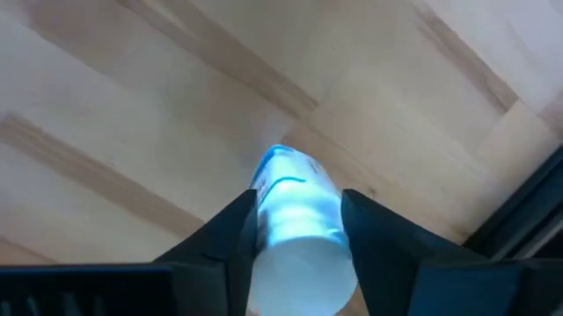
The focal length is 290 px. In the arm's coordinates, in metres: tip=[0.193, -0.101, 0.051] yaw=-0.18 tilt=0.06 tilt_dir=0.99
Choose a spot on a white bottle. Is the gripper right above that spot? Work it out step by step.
White bottle: at (303, 275)
Spot straight below the gripper: (309, 207)
Gap right in the image ≈ -0.003 m
Gap up in the image ≈ -0.015 m
Image right, in the arm's axes = (cos(yaw), sin(yaw)) = (cos(-0.18), sin(-0.18)) = (0.984, -0.179)
Image up, in the arm's axes = (-sin(yaw), cos(yaw)) = (0.179, 0.984)
Move = gap right * image right + gap up * image up = -0.003 * (0.984, -0.179) + (-0.015) * (0.179, 0.984) = (-0.006, -0.014) m
New position = tip + move = (0.193, -0.101) + (-0.006, -0.014) = (0.187, -0.115) m
Distance to move = sqrt((-0.006)^2 + (-0.014)^2) = 0.015 m
Lined up (within 0.02 m)? 0.015 < 0.02, so yes
